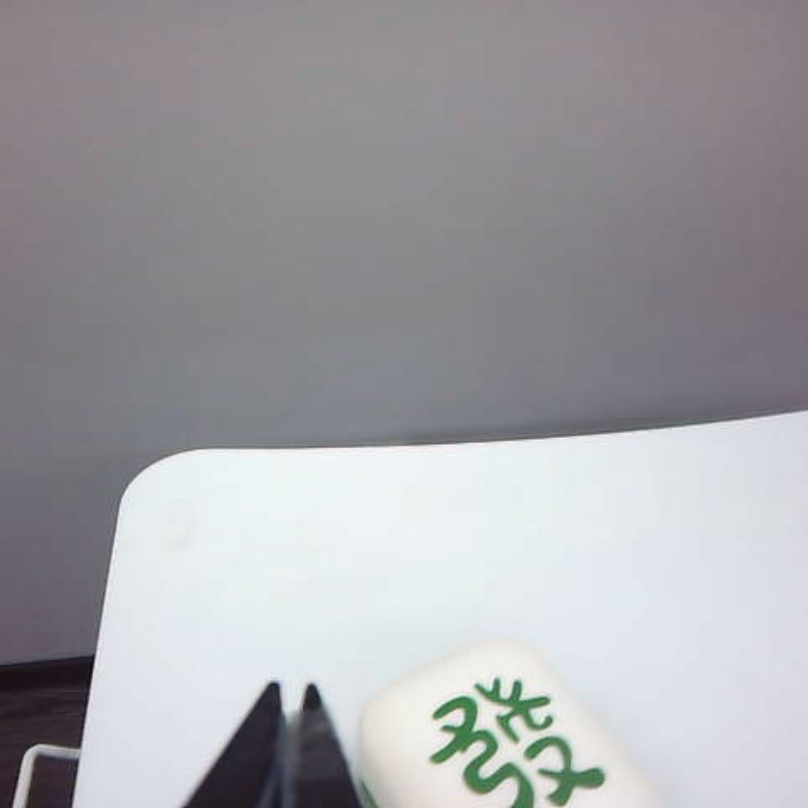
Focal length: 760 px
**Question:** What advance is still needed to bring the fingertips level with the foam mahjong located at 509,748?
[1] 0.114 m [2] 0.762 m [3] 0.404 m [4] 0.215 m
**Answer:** 1

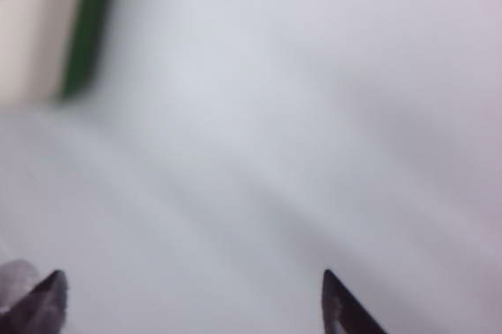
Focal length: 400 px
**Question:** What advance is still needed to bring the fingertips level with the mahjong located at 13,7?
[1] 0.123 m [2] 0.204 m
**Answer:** 1

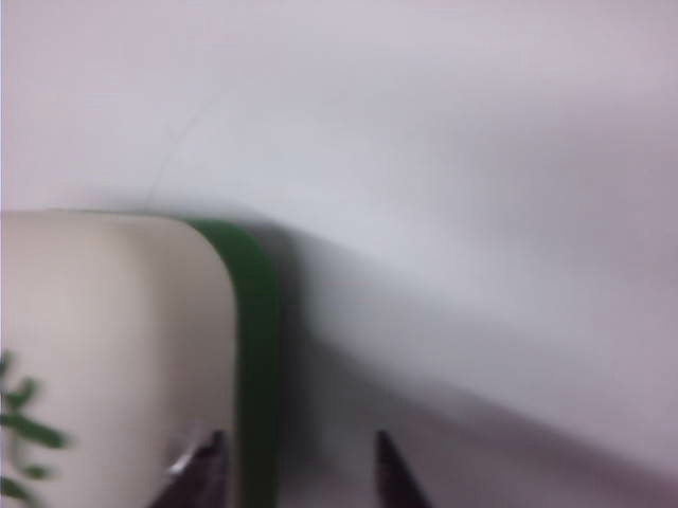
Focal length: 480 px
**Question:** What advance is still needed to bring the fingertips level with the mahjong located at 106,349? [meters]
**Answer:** 0.011 m.

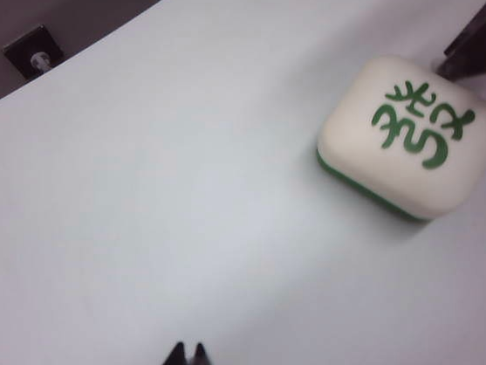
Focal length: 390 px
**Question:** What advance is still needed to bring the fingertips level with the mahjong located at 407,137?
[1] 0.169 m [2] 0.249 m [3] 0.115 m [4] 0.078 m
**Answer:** 1

